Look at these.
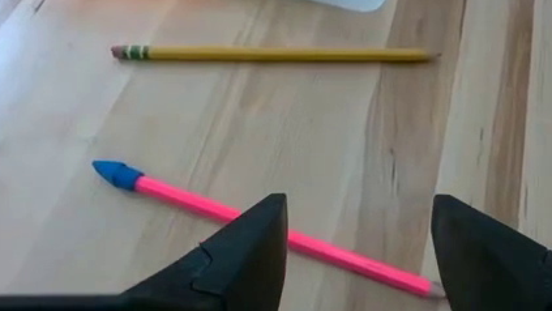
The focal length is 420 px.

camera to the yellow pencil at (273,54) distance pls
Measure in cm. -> 24.5
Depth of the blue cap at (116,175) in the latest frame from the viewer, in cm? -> 21.4
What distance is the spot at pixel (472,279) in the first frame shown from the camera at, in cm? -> 7.9
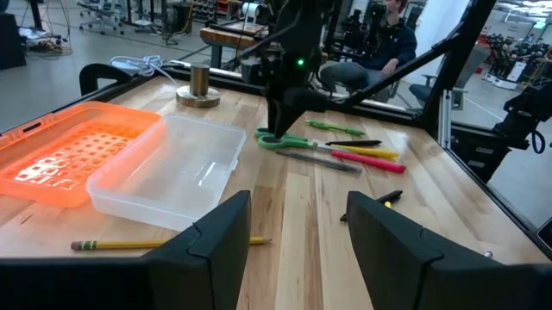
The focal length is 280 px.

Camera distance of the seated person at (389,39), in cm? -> 171.5
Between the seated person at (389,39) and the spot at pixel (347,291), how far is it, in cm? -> 179.4
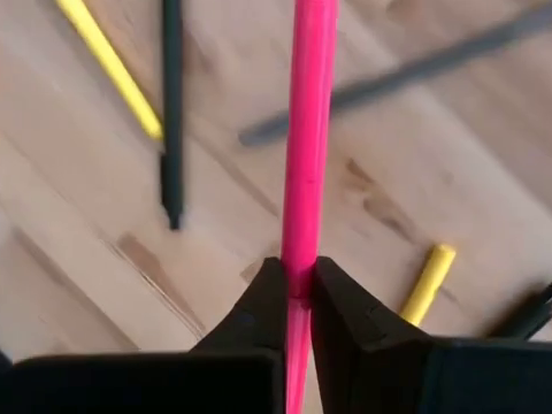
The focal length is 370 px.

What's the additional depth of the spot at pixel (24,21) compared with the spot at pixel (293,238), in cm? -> 10.0
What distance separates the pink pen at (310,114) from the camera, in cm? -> 8.6
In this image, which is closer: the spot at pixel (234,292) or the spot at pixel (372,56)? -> spot at pixel (372,56)
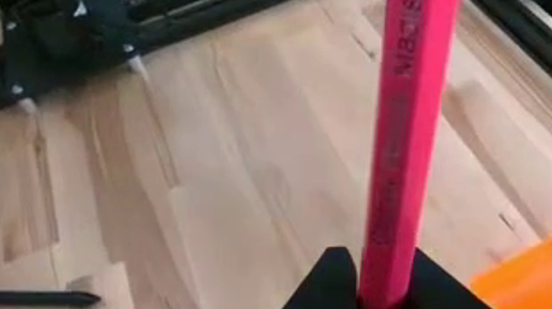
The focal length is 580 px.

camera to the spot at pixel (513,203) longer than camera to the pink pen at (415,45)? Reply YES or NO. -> YES.
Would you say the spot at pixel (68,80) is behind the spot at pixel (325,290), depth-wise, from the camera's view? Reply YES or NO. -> YES.
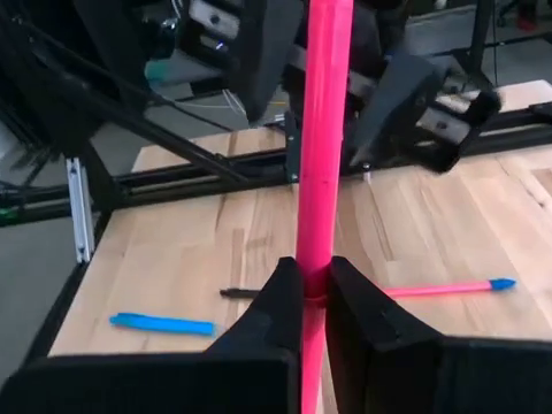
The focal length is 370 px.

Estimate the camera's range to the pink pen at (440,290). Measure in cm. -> 39.9
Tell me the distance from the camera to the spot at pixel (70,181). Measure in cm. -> 55.0
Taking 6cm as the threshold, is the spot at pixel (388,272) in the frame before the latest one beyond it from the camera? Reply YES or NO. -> YES.
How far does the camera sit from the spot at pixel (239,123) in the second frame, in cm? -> 56.7
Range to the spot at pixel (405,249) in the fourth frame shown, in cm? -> 7.8
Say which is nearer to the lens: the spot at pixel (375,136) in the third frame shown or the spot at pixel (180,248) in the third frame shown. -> spot at pixel (375,136) in the third frame shown
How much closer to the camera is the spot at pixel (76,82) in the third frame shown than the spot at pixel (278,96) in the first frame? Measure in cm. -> 3.9
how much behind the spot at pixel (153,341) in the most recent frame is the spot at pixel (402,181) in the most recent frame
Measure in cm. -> 12.3
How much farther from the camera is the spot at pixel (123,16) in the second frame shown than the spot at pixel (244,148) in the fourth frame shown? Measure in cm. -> 413.0
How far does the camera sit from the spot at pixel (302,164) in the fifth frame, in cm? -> 9.2
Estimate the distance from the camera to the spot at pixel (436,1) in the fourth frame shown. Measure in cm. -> 6.0
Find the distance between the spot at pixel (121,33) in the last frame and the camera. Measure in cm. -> 288.6
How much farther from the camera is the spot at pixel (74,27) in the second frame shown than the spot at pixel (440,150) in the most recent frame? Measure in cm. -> 413.2
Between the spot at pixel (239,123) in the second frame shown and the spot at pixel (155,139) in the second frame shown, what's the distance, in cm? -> 19.3
